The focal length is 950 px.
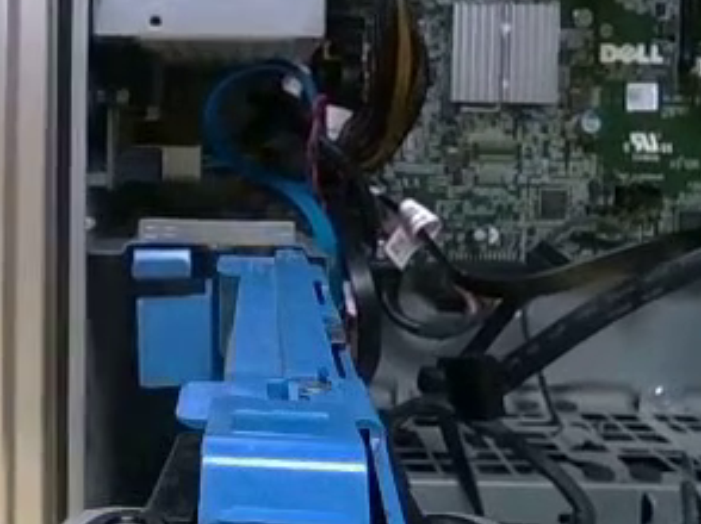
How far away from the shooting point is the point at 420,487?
13.27 inches

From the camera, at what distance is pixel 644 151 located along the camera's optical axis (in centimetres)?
41.5

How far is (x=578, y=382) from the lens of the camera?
438 millimetres

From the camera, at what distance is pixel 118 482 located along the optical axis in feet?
1.140

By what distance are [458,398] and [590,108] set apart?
0.224 meters

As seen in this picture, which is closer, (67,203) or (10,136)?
(67,203)

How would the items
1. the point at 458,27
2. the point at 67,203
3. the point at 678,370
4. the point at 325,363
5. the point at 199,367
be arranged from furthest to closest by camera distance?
the point at 678,370 → the point at 458,27 → the point at 199,367 → the point at 67,203 → the point at 325,363

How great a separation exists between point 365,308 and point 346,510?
20.1cm

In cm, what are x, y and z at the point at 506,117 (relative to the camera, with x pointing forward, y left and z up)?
(40.5, -6.4, 6.1)

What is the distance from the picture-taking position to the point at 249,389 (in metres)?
0.148

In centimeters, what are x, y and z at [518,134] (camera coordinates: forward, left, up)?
(40.7, -6.9, 5.4)

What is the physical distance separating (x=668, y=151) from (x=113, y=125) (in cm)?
24.9

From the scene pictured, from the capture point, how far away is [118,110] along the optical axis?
27.2 centimetres

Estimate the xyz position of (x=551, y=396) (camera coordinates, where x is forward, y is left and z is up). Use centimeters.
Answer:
(43.5, -8.6, -5.8)

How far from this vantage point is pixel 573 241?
0.417 meters

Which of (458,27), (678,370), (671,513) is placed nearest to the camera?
(671,513)

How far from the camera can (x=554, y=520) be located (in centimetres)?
34.9

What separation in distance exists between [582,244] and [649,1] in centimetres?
10.5

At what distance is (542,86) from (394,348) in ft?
0.418

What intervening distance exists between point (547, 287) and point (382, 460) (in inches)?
11.17

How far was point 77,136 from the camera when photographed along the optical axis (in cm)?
24.2

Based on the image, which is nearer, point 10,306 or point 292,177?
point 292,177

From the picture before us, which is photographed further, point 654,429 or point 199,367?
point 654,429
